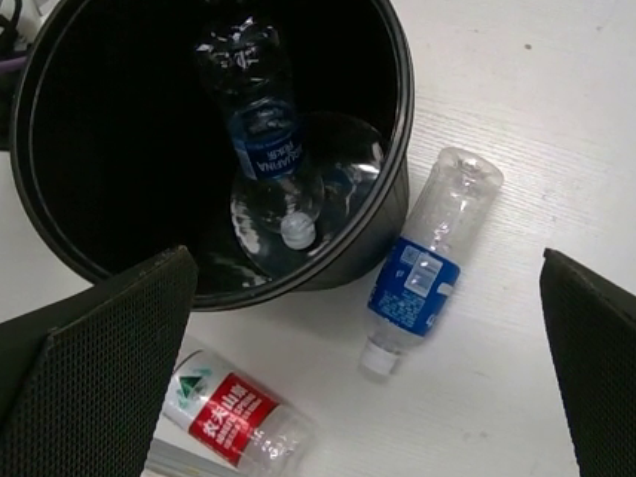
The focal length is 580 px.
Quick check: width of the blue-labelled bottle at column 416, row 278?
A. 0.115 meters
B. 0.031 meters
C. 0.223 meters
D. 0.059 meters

D. 0.059 meters

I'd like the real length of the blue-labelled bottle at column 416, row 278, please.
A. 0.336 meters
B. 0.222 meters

B. 0.222 meters

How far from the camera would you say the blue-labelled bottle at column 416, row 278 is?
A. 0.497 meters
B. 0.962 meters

A. 0.497 meters

